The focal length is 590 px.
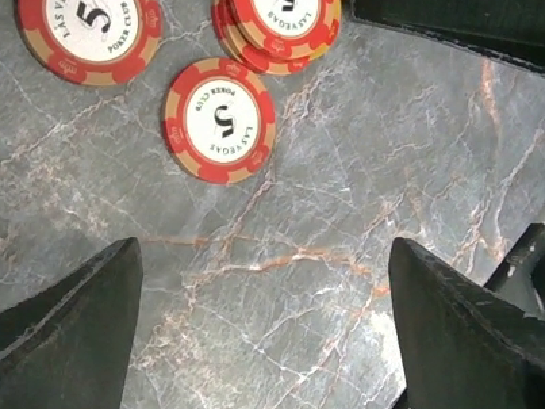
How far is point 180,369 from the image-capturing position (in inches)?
7.16

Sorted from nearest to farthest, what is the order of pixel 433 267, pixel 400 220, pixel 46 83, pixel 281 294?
pixel 433 267 < pixel 46 83 < pixel 281 294 < pixel 400 220

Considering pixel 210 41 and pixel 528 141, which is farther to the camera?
pixel 528 141

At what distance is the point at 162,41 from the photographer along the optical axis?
0.176 m

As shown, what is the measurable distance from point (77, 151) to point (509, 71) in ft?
0.676

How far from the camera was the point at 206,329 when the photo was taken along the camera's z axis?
187mm

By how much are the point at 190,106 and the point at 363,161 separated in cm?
7.6

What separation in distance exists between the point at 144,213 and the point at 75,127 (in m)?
0.032

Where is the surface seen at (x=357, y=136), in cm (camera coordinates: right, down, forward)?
(3.2, -2.6, 22.1)

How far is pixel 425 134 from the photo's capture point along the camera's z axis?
0.242 metres

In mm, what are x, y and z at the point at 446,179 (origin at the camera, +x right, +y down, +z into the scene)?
(75, -11, 250)

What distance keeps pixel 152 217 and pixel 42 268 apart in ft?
0.112

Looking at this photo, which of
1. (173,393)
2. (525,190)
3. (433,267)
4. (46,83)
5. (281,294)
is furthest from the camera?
(525,190)

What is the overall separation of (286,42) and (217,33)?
0.073ft

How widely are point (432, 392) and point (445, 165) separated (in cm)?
15.3

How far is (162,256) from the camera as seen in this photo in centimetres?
17.8

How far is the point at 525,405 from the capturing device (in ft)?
0.236

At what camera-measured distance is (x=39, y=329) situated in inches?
3.51

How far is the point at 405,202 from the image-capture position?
9.28 inches

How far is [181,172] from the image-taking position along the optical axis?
0.180 meters

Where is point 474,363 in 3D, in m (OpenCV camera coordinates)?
(0.031, 0.024, 0.090)

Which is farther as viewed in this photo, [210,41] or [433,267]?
[210,41]

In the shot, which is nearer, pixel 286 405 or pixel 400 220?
pixel 286 405
